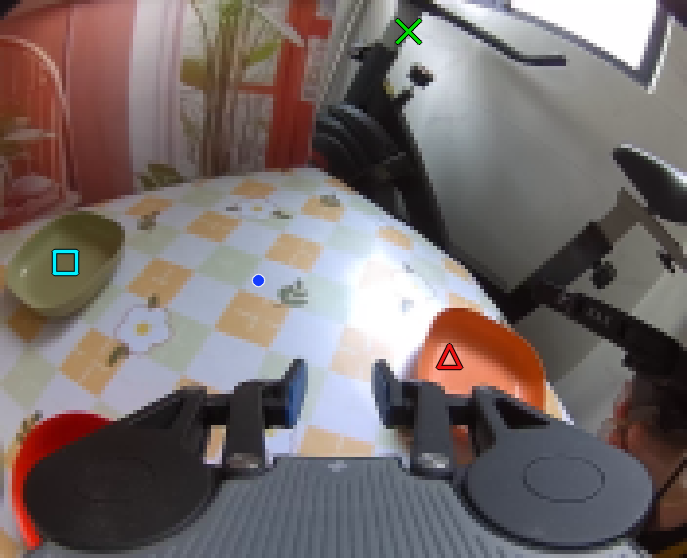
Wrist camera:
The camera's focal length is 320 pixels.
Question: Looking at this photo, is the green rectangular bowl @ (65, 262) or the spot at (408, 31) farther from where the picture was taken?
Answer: the spot at (408, 31)

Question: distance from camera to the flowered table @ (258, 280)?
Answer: around 32.9 centimeters

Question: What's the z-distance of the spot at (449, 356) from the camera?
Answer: around 31.5 centimeters

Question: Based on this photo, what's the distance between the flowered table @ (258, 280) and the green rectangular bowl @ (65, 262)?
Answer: around 24.0 centimeters

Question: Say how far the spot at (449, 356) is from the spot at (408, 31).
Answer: around 64.6 centimeters

